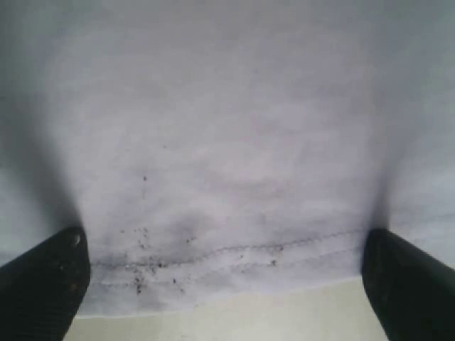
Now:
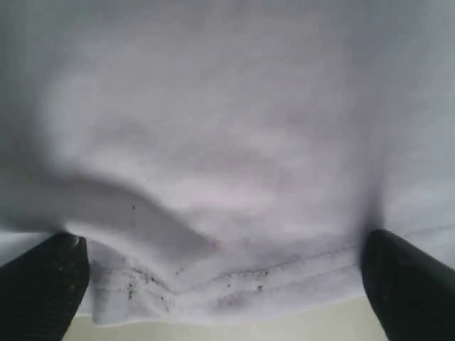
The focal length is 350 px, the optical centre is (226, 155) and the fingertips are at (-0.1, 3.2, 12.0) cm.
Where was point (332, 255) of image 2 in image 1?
[349, 235]
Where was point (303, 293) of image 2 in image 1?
[317, 270]
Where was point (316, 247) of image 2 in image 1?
[333, 226]
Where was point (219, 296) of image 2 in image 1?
[232, 265]
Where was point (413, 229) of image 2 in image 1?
[425, 215]
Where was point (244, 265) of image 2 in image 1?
[258, 240]
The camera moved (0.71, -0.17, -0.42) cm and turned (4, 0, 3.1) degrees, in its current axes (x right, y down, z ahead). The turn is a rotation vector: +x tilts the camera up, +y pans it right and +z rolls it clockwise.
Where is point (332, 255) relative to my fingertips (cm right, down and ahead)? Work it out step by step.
In image 1: (349, 235)
Lens distortion: small
With the camera's turn undone = (349, 235) rotated by (-4, 0, -3.1) degrees = (356, 254)
Disparity in x = 356 - 332 = 24 px
Pixels from centre = 356 - 226 = 130 px
Depth = (focal length * move right - pixels from centre * move ahead) / disparity = (350 * 0.71 - 130 * (-0.42)) / 24 = (248.5 - (-54.6)) / 24 = 303.1 / 24 = 12.6 cm
Right of the camera = (x - centre x) * depth / focal length = (332 - 226) * 12.6 / 350 = 3.8 cm
Down from the camera = (y - centre y) * depth / focal length = (255 - 155) * 12.6 / 350 = 3.6 cm
From the fingertips = (right, down, depth) - fingertips = (3.8, 3.6, 12.6) - (-0.1, 3.2, 12.0) = (3.9, 0.4, 0.6) cm
Would the fingertips close on that exact spot? maybe
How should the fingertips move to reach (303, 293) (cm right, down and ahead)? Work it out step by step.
In image 1: (317, 270)
Lens distortion: small
With the camera's turn undone = (317, 270) rotated by (-4, 0, -3.1) degrees = (326, 292)
Disparity in x = 326 - 303 = 23 px
Pixels from centre = 326 - 226 = 100 px
Depth = (focal length * move right - pixels from centre * move ahead) / disparity = (350 * 0.71 - 100 * (-0.42)) / 23 = (248.5 - (-42)) / 23 = 290.5 / 23 = 12.6 cm
Right of the camera = (x - centre x) * depth / focal length = (303 - 226) * 12.6 / 350 = 2.8 cm
Down from the camera = (y - centre y) * depth / focal length = (293 - 155) * 12.6 / 350 = 5.0 cm
From the fingertips = (right, down, depth) - fingertips = (2.8, 5.0, 12.6) - (-0.1, 3.2, 12.0) = (2.9, 1.8, 0.6) cm
Would the fingertips close on that exact spot? maybe
